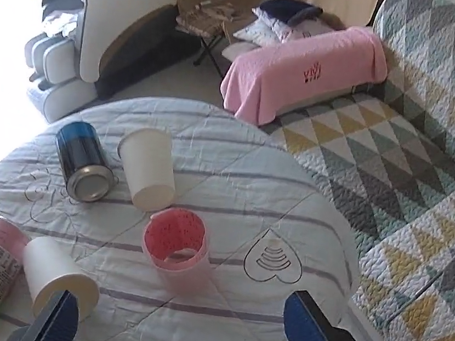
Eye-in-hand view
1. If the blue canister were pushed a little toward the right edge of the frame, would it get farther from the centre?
no
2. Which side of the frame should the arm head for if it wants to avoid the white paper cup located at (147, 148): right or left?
right
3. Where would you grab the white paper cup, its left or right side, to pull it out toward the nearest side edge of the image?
left
